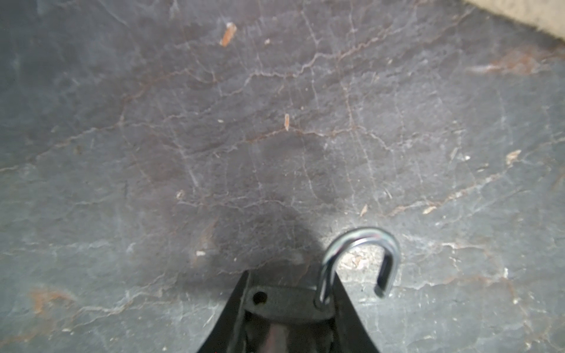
Would the gripper have to move left or right to meet the thin metal rod at <387, 274>? Answer in JSON. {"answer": "right"}
How far left or right of the fingertips is the dark metal padlock at <273, 319>, in meters? Answer in JSON. Positive means right. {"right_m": -0.004}
